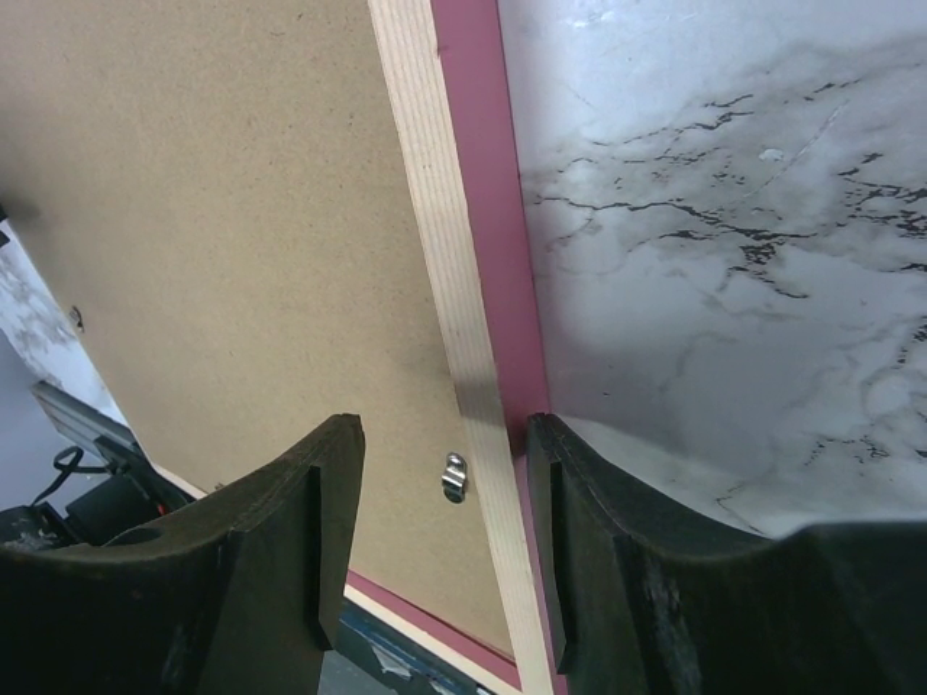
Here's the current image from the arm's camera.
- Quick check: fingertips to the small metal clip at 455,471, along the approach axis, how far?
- 0.7 cm.
